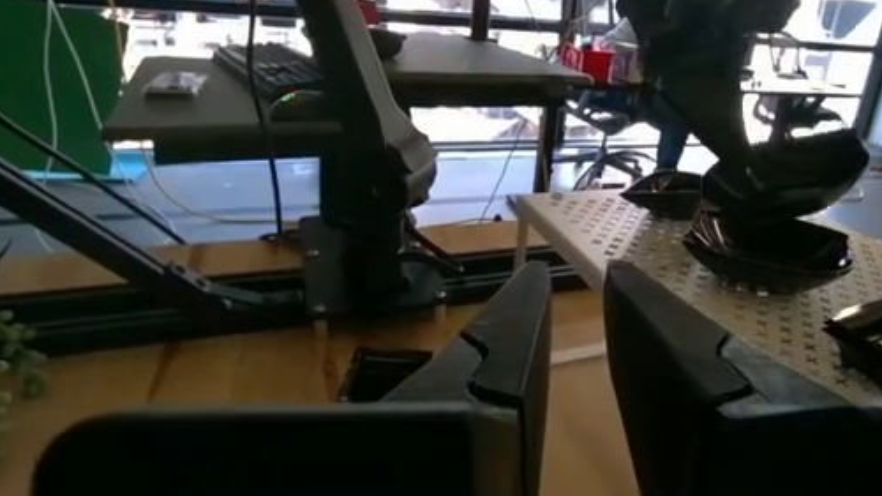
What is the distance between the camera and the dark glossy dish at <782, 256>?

31.6 centimetres, roughly.

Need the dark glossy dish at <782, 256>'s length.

close to 9.0 centimetres

